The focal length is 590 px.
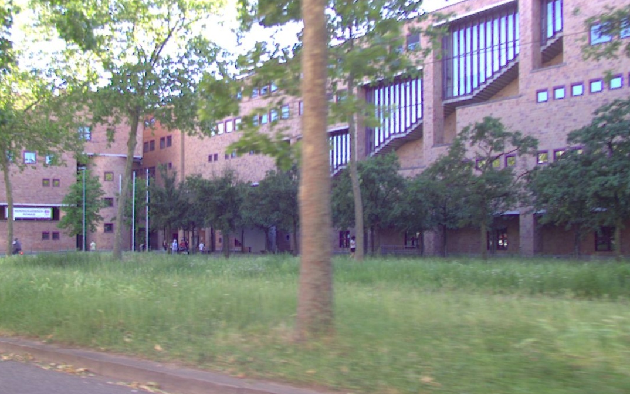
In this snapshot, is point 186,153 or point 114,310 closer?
point 114,310

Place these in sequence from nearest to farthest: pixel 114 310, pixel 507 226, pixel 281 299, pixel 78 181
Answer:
pixel 114 310
pixel 281 299
pixel 507 226
pixel 78 181

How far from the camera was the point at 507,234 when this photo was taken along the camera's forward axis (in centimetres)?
5033

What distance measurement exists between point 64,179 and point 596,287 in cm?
7006

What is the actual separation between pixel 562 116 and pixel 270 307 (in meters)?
40.5

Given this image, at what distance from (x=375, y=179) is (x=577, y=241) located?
50.2ft

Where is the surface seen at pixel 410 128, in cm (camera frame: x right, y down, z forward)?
(853, -601, 5487)

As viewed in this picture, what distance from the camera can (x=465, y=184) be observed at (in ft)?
103

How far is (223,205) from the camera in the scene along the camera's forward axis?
39120 millimetres

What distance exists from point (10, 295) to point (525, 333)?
7.88 meters

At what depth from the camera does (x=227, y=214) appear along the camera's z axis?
38.0 meters

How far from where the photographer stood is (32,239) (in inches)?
2745

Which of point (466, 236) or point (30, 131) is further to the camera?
point (466, 236)

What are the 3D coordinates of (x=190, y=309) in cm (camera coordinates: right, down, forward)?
(-176, 154, 808)

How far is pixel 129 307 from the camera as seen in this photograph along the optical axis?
7754 mm

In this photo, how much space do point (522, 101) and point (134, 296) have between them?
4218 centimetres

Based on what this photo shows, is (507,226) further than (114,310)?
Yes

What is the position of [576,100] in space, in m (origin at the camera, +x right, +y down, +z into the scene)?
(18.07, -6.47, 43.68)

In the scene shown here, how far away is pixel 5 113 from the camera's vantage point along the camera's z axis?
46.2 ft

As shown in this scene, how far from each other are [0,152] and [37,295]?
28.7 metres

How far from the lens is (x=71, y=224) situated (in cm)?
7213

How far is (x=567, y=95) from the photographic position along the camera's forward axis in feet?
145

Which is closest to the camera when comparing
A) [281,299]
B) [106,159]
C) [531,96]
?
[281,299]
